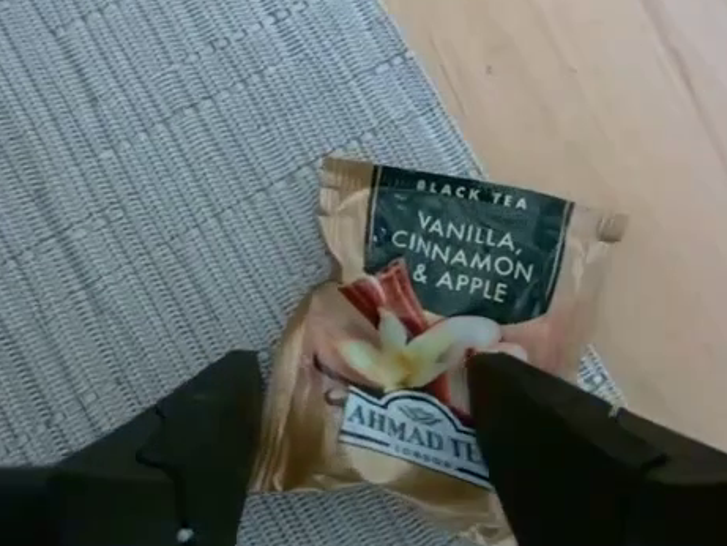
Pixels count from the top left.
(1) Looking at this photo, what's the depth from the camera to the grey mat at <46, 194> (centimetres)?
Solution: 9.5
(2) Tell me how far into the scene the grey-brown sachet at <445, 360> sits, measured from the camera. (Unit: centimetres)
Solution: 9.8
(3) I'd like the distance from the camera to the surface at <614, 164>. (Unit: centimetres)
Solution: 12.3
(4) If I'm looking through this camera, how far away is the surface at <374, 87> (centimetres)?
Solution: 11.2
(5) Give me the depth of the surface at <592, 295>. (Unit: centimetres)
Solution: 10.6
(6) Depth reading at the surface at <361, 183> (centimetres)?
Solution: 10.1
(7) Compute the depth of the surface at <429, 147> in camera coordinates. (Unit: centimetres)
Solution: 11.3
